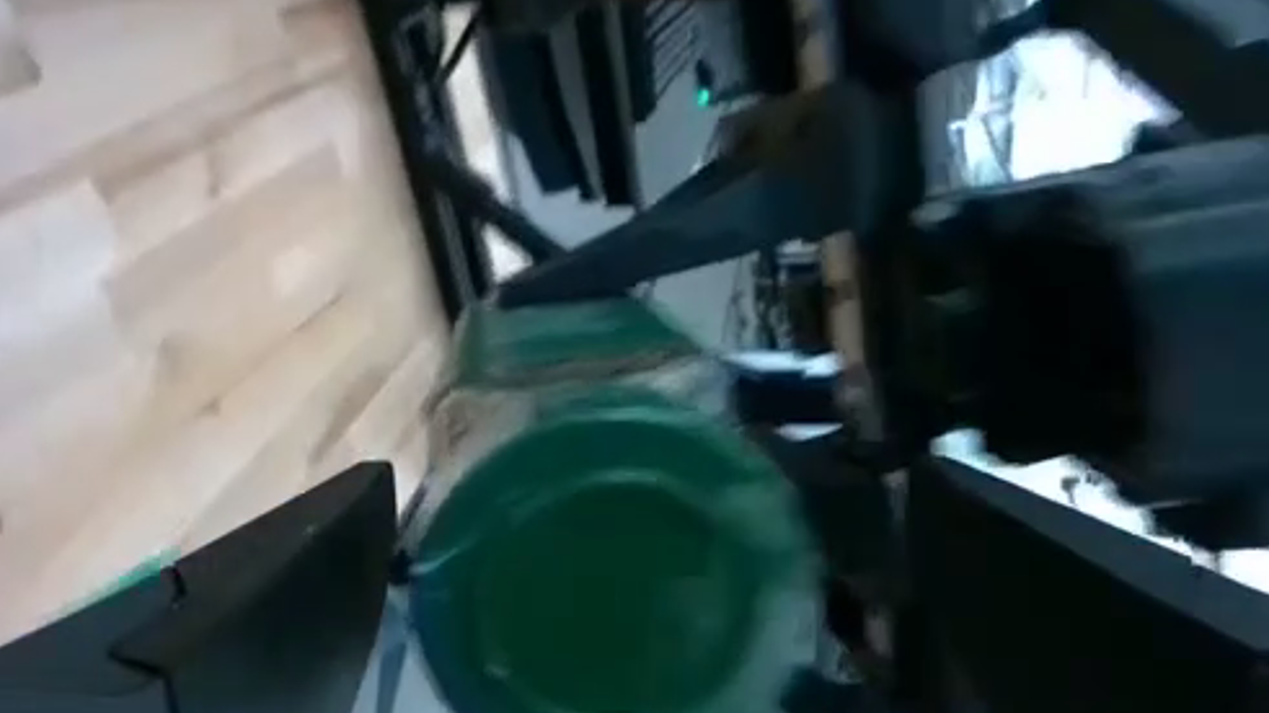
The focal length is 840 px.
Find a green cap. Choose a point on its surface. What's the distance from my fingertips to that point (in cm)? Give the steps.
Where the fingertips would meet: pixel (658, 493), depth ≈ 11.0 cm
Green cap: pixel (616, 567), depth ≈ 10.0 cm
Forward = object depth − fingertip depth = 10.0 − 11.0 = -1.0 cm
Right of the fingertips ≈ -0.6 cm
Down from the fingertips ≈ 0.7 cm
Distance = √(forward² + right² + down²) = √((-1.0)² + (-0.6)² + 0.7²) = 1.4 cm
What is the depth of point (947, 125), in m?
0.181
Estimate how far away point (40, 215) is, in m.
0.360
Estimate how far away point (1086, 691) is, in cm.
7.5
